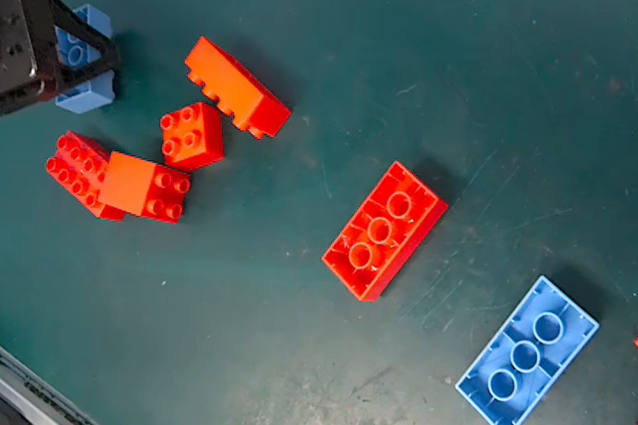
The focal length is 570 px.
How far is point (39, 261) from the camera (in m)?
0.407
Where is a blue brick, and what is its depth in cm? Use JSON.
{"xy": [548, 329], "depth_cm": 26.6}
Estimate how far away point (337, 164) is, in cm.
33.3
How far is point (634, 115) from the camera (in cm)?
27.9
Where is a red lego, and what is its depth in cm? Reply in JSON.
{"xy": [403, 209], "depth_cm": 30.3}
